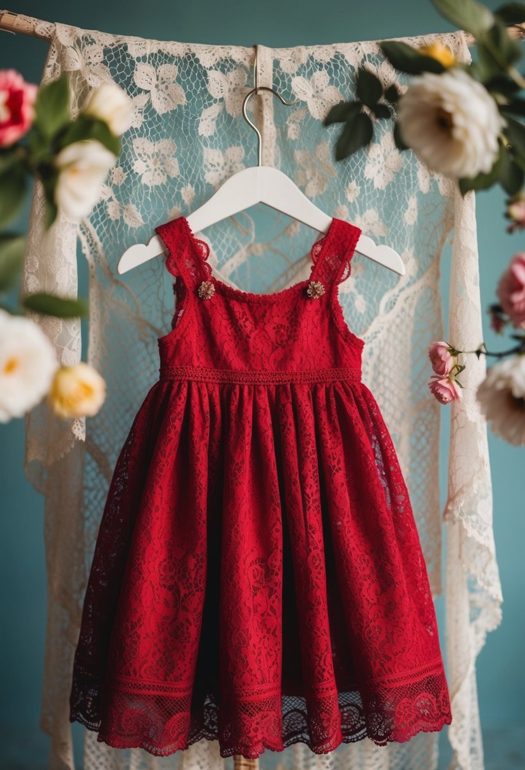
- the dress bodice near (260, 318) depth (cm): 125.0
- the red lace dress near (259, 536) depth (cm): 119.7
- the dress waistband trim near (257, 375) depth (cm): 123.7
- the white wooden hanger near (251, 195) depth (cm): 125.3
